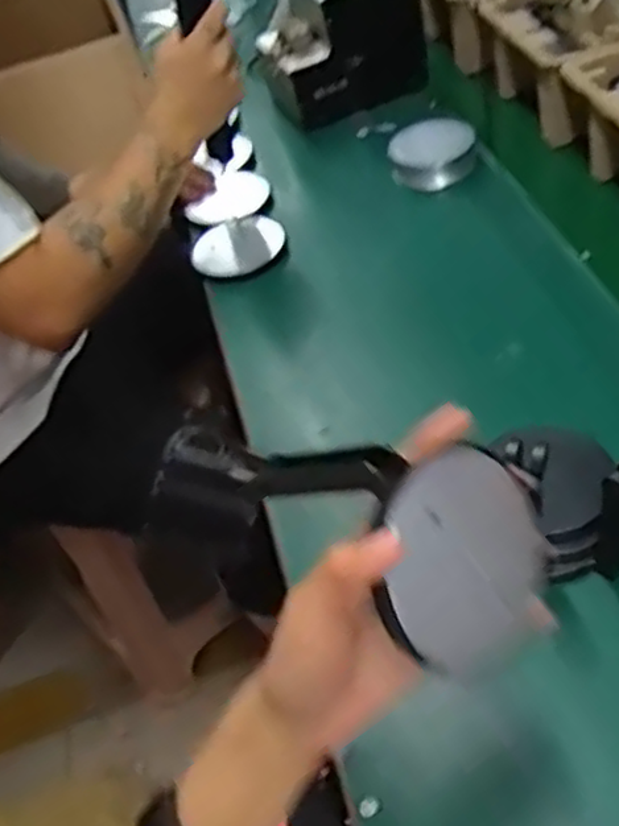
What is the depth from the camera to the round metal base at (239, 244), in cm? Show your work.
Opposite edges: (191, 262), (286, 235)
Actual span across the line of sight ≈ 10.4 cm
Apparent span = √((286 - 191)² + (262 - 235)²) = 99 px
Focal length ≈ 830 px
Depth = focal length × actual span / apparent span = 830 × 10.4 / 99 = 87.2 cm
